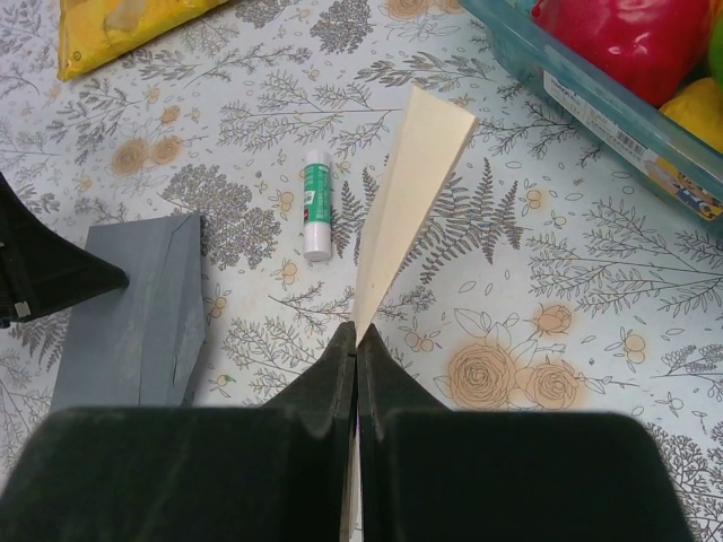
depth reading for the point at (338, 149) (centimetres): 34.9
d(the point at (29, 374), the point at (260, 207)) (centimetres): 24.4
the point at (81, 278) depth value (centimetres): 33.2
the point at (652, 228) camera depth (centimetres): 26.7
the point at (260, 207) depth estimate (centimetres): 35.4
the point at (29, 374) rearward offset from the point at (537, 130) (centimetres): 6.4
depth of the point at (186, 43) (centimetres): 43.8
direct distance the point at (186, 43)–the point at (338, 149) (centimetres): 22.3
